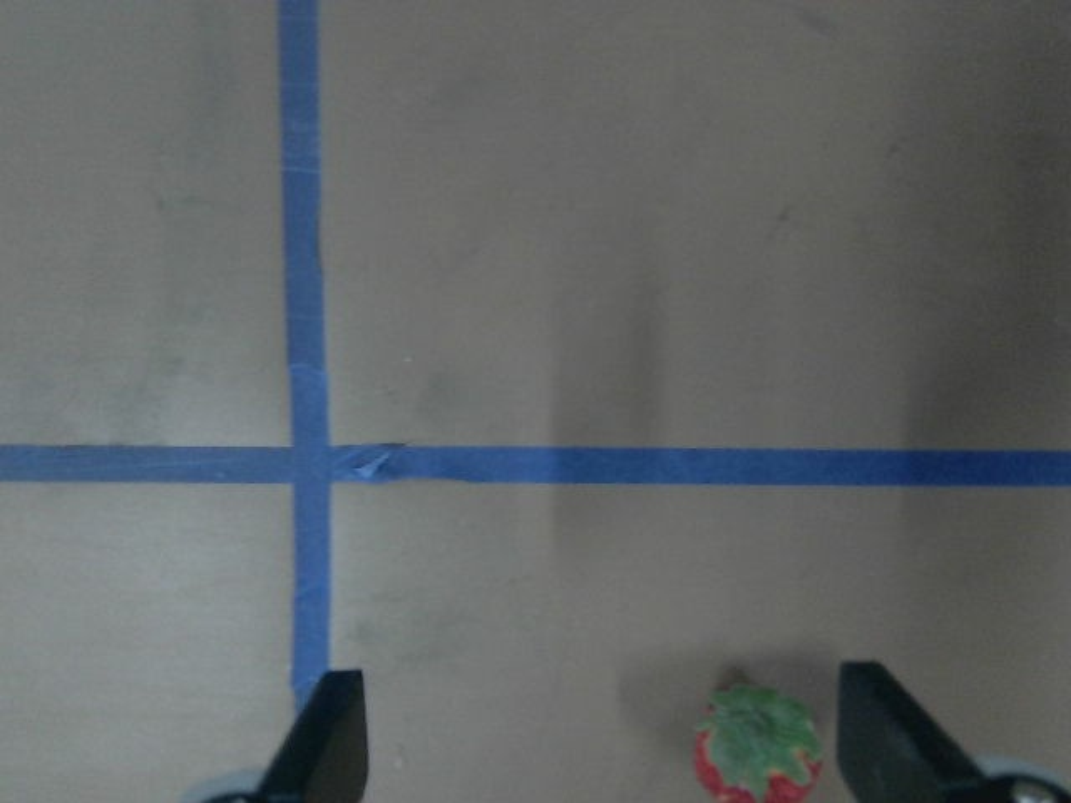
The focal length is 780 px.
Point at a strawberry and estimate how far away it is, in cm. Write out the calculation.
Pixel: (757, 743)
Endpoints: (696, 744), (819, 744)
Size in pixels = 819 - 696 = 123 px
Physical size ≈ 3.0 cm
Distance = focal length * physical size / size in pixels = 780 * 3.0 / 123 = 19.0 cm
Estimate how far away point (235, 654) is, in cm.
21.4
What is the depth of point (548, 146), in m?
0.198
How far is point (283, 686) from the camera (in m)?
0.215
